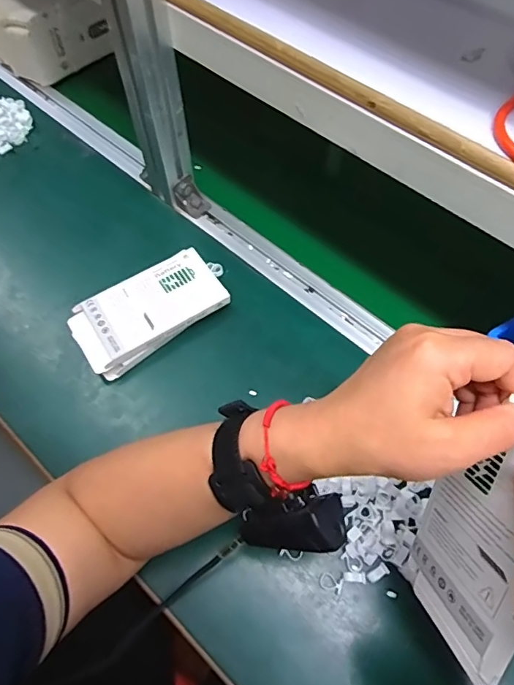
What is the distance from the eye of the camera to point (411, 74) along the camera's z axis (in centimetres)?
62.8

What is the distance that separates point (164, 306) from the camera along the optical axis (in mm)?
476

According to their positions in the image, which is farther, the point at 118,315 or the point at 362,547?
the point at 118,315

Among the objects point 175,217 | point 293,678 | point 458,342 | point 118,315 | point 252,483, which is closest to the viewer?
point 458,342

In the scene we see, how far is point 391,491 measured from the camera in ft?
1.318

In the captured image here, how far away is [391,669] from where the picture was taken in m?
0.365

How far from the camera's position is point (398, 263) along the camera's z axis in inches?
32.20

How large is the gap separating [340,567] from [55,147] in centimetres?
60.0

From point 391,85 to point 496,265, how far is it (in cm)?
33.3

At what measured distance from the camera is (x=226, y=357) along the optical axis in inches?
19.33

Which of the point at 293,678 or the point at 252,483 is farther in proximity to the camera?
the point at 293,678

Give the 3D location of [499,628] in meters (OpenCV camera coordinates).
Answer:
(0.132, 0.156, 0.257)

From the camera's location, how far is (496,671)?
25.6cm

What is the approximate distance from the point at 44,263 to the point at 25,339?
9.5cm

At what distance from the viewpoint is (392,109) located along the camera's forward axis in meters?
0.320

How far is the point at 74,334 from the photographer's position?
0.480 metres

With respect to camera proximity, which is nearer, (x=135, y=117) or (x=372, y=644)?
(x=372, y=644)

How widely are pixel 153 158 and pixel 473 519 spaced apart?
46.1 cm

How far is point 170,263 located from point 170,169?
0.116 metres

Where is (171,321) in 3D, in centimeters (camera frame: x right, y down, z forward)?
(-8.6, -2.1, 46.8)

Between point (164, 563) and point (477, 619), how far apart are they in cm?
22.9

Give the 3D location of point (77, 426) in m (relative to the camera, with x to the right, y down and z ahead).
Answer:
(-0.168, 0.079, 0.439)

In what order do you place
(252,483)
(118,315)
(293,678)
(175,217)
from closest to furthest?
1. (252,483)
2. (293,678)
3. (118,315)
4. (175,217)
